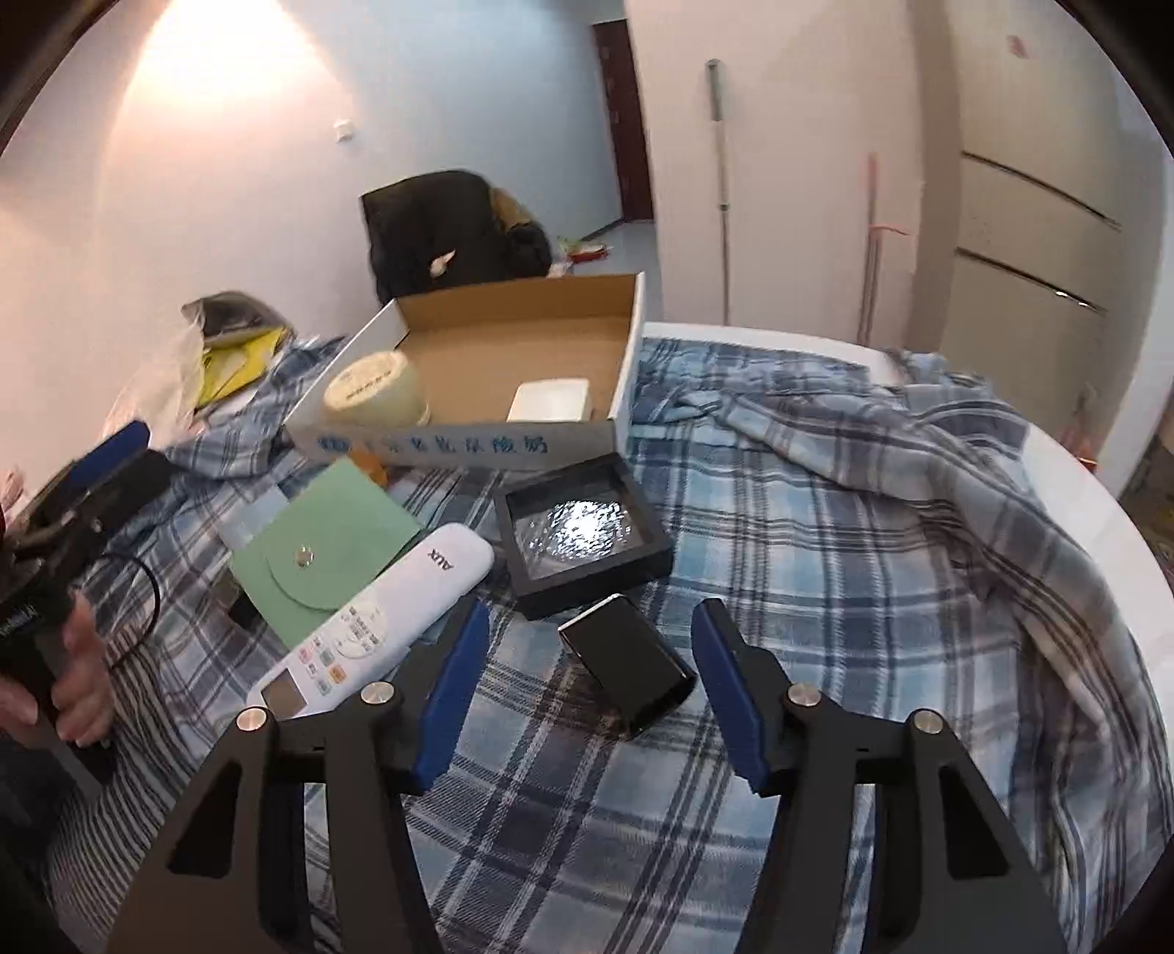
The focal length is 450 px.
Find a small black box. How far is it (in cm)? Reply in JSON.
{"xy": [580, 528], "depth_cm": 22.0}
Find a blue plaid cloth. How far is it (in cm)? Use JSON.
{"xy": [870, 531], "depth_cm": 18.8}
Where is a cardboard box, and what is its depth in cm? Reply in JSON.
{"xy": [475, 343], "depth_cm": 36.5}
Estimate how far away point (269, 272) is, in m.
1.285
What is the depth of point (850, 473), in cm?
20.6
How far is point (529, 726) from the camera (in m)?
0.151
